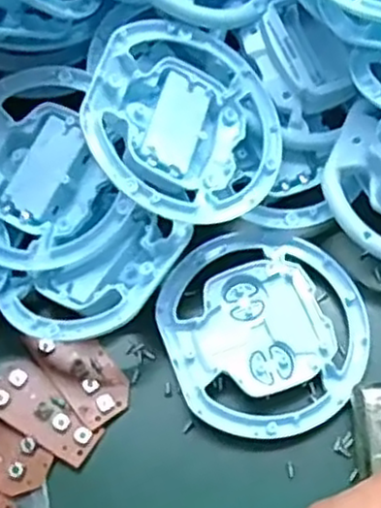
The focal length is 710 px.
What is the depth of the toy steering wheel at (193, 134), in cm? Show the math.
Edges: (180, 23), (181, 222)
Real size ≈ 9.9 cm
Size in pixels = sqrt((181 - 180)^2 + (222 - 23)^2) = 199 px
Distance from the camera = focal length * real size / size in pixels = 710 * 9.9 / 199 = 35.3 cm
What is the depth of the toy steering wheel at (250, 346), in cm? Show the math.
Edges: (157, 328), (370, 328)
Real size ≈ 10.7 cm
Size in pixels = 370 - 157 = 213 px
Distance from the camera = focal length * real size / size in pixels = 710 * 10.7 / 213 = 35.7 cm
